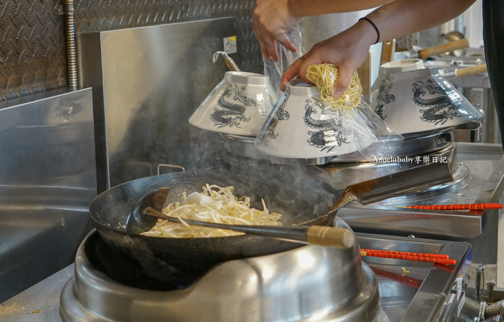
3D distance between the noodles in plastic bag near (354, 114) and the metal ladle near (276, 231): 55 cm
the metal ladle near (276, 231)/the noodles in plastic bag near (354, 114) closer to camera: the metal ladle
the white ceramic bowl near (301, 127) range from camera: 144 cm
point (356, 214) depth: 149 cm
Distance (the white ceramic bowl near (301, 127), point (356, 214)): 20 cm
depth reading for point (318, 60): 146 cm
